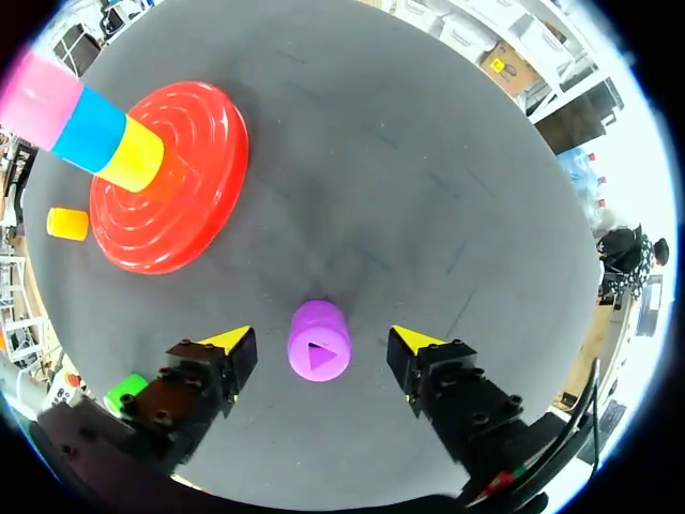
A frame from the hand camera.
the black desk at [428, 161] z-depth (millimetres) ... 163
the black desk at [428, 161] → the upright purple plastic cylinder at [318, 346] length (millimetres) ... 160
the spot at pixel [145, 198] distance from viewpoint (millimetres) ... 125
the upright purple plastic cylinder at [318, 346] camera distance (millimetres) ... 99
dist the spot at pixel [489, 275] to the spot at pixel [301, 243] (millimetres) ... 164
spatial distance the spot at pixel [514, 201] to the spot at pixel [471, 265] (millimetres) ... 92
